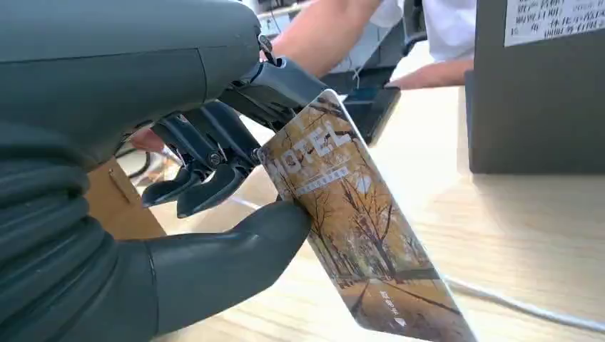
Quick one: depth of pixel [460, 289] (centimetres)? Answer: Close to 19.9 cm.
